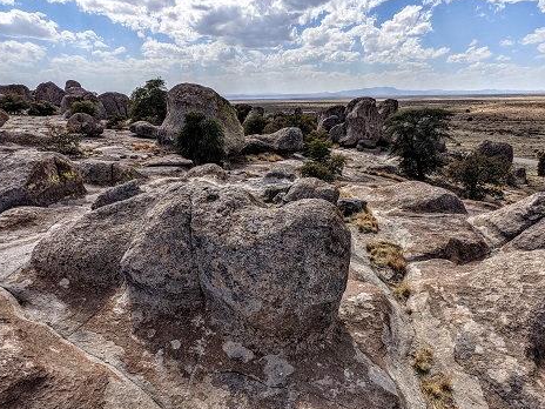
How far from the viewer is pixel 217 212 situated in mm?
9302

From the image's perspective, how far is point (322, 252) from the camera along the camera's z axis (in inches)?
336

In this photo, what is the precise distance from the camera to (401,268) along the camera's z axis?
1356cm

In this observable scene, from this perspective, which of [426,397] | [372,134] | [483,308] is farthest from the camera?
[372,134]

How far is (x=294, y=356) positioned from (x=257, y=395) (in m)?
1.21

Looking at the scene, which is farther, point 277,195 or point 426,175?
point 426,175

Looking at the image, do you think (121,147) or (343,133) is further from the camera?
(343,133)

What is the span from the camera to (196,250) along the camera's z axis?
9192 millimetres

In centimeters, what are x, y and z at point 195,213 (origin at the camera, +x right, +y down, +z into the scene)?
(-195, 25, 954)

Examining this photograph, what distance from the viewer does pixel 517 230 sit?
1540 centimetres

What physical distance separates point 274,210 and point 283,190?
36.0 feet

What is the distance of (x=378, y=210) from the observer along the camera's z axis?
1996cm

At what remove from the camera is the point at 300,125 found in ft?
214

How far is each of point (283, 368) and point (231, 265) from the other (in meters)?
2.55

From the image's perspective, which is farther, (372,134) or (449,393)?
(372,134)

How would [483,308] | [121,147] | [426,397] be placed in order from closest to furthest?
[426,397] → [483,308] → [121,147]

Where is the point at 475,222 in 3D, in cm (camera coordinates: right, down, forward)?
(971, 89, 1725)

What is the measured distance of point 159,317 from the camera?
29.3 ft

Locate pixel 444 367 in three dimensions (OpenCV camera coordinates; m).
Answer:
(4.58, 4.33, 9.35)

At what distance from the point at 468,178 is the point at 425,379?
27576mm

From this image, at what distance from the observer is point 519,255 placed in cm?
1170

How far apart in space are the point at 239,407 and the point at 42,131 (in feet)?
131

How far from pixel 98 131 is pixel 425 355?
42.5m
